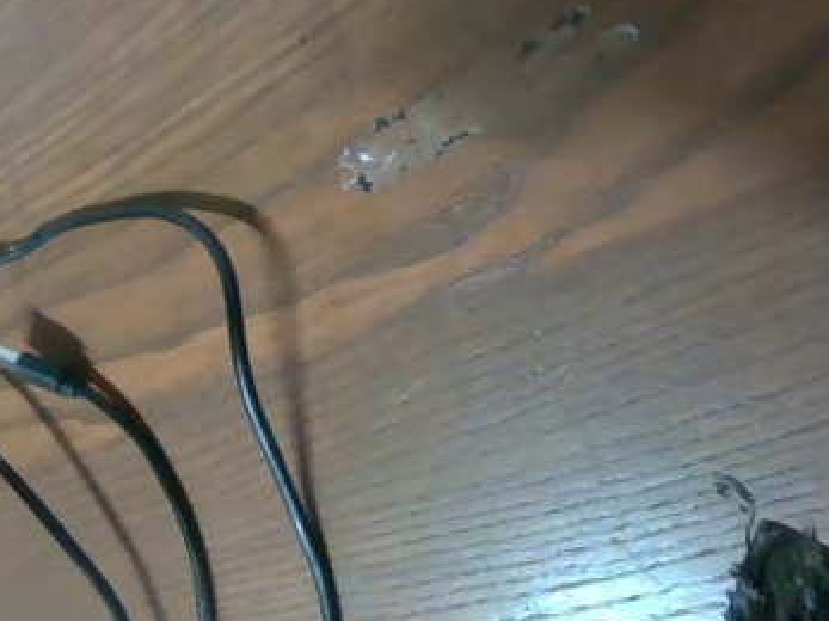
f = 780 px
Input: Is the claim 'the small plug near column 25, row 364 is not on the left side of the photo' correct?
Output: no
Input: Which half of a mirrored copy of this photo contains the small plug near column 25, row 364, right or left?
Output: right
